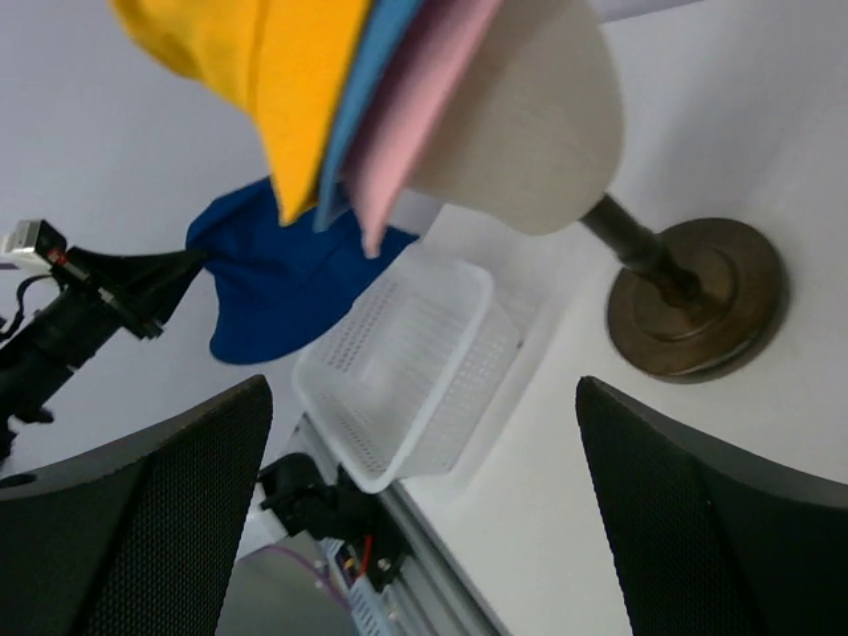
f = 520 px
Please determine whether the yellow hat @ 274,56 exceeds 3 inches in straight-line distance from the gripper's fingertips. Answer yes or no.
yes
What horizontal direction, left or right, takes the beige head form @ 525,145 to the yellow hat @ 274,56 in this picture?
left
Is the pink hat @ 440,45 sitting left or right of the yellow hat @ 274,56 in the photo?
right
